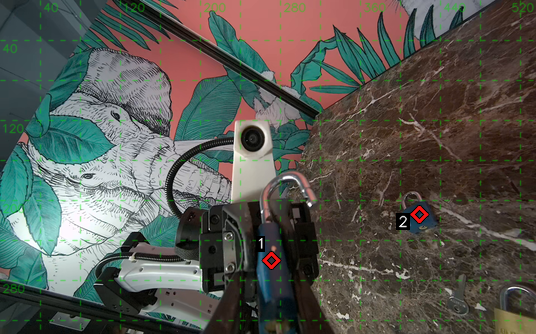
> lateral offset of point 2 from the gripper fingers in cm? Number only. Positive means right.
+23.5
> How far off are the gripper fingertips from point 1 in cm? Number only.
2.2
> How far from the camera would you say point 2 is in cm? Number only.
28.3
